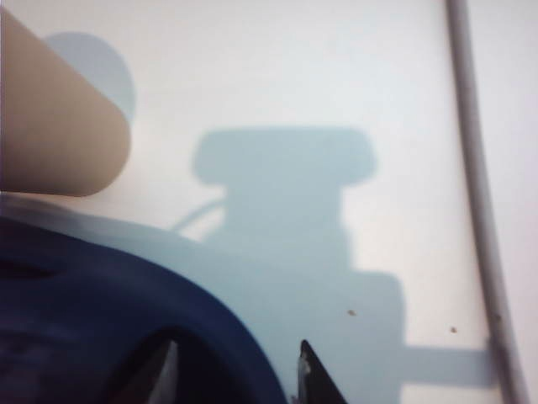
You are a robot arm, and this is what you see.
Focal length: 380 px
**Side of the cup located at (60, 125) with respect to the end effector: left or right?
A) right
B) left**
B

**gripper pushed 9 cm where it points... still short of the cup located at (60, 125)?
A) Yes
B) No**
B

